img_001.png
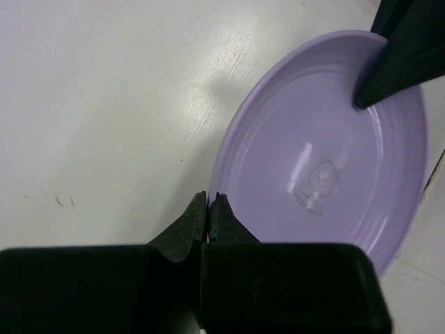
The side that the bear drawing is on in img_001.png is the right.
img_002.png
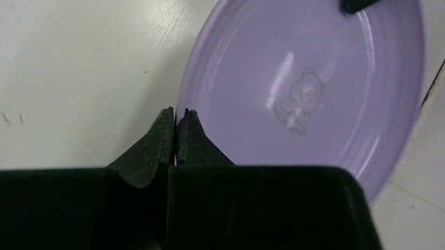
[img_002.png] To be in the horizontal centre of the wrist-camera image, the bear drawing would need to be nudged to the left.
